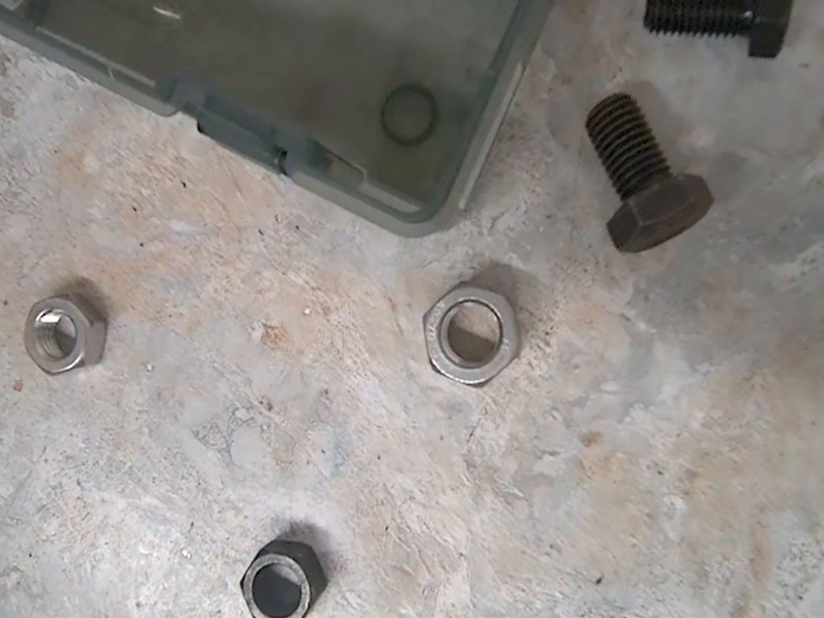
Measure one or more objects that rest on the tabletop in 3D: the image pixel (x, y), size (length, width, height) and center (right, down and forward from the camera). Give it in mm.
1. black hex bolt: [657, 204], [35, 22, 23], [56, -31, 202] mm

